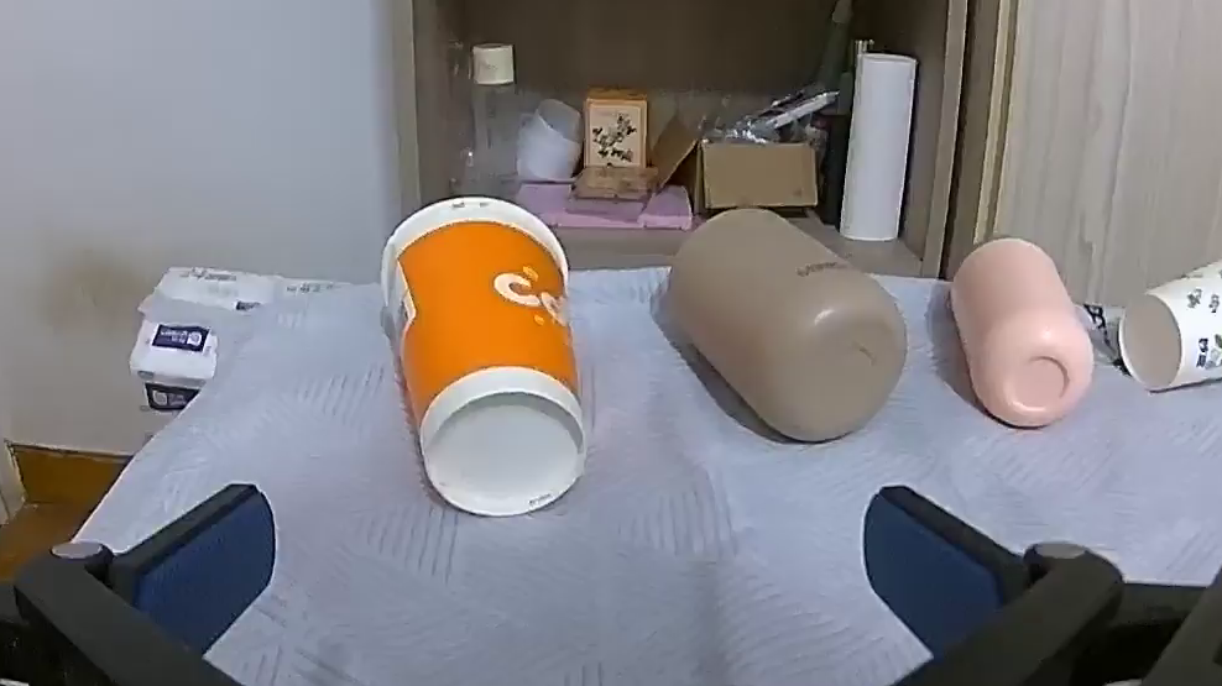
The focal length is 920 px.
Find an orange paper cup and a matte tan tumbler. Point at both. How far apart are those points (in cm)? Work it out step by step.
Orange paper cup: at (475, 277), depth ≈ 36.5 cm
Matte tan tumbler: at (792, 326), depth ≈ 35.0 cm
Offset in the image plane ≈ 12.5 cm
Depth offset = 36.5 - 35.0 = 1.5 cm
Straight-line distance = √(offset in the image plane² + depth offset²) = √(12.5² + 1.5²) = 12.6 cm
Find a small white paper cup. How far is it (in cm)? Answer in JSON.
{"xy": [1211, 321], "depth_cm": 38.1}
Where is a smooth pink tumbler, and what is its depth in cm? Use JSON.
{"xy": [1025, 338], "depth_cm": 36.2}
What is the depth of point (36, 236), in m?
1.213
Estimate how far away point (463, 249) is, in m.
0.383
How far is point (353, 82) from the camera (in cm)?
110.7
